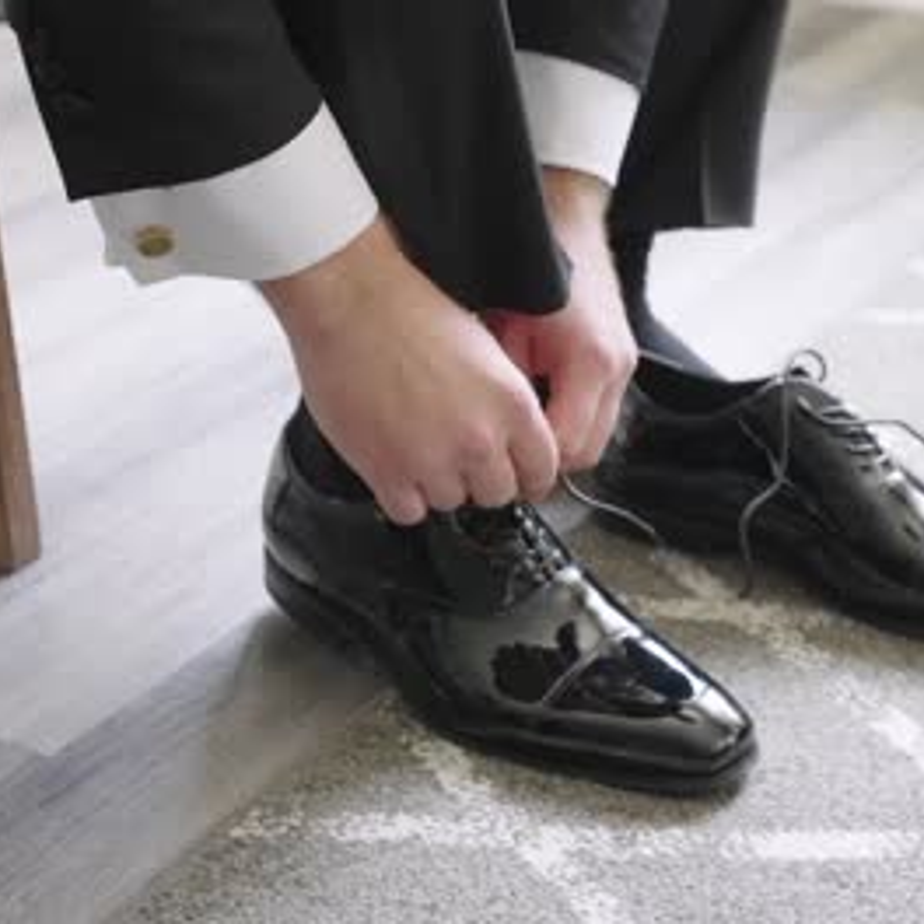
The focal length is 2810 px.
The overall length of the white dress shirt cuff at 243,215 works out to 0.11 m.
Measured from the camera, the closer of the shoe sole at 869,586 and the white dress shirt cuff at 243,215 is the white dress shirt cuff.
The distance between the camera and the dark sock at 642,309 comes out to 1.55 m.
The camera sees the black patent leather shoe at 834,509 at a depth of 1.43 m.
